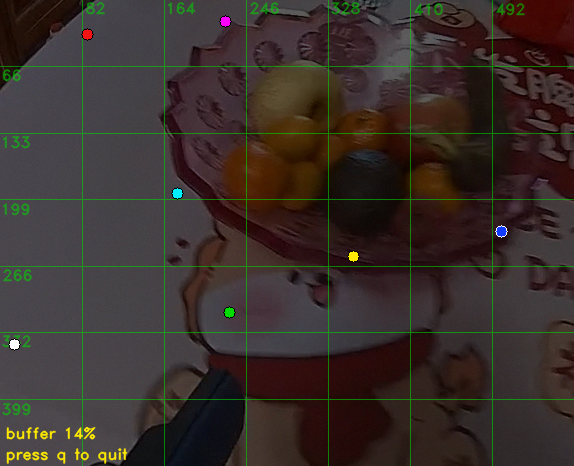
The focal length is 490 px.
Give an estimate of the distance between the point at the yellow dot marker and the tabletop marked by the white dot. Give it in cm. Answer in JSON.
{"answer_cm": 23.5}
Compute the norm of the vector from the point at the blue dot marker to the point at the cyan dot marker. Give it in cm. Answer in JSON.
{"answer_cm": 23.4}
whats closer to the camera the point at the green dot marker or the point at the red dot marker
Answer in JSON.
{"answer": "point at the green dot marker"}
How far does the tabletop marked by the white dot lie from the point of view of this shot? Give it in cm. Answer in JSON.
{"answer_cm": 29.2}
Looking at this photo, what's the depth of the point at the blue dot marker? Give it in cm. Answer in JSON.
{"answer_cm": 28.0}
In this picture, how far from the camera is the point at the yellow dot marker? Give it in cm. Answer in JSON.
{"answer_cm": 26.0}
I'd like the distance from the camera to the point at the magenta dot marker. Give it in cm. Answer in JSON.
{"answer_cm": 51.1}
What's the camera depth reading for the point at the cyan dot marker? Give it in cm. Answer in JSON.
{"answer_cm": 37.0}
